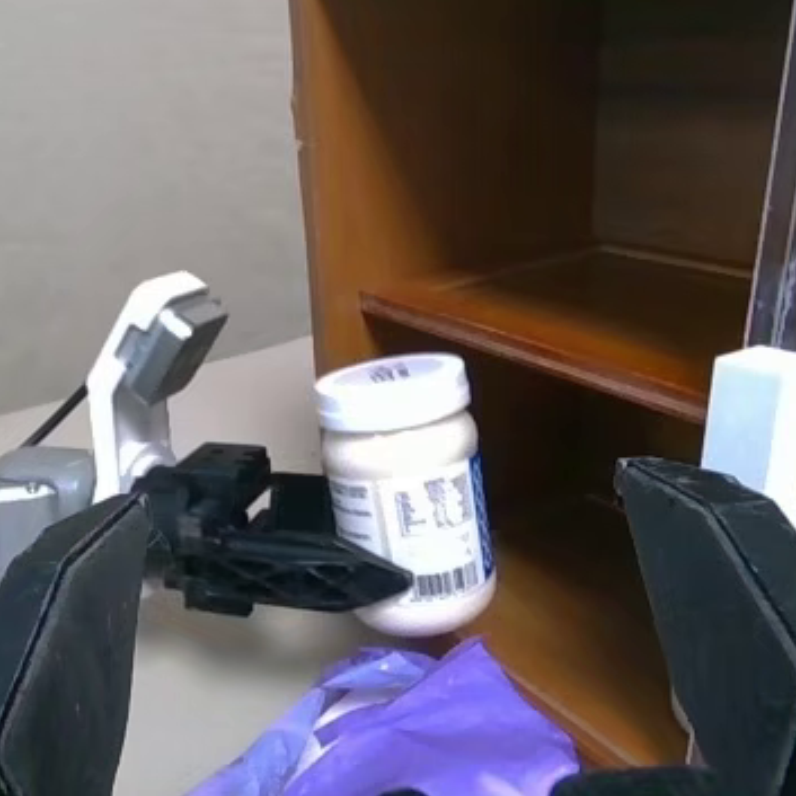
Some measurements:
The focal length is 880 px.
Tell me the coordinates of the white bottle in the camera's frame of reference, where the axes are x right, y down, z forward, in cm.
[4.5, -0.1, 30.3]
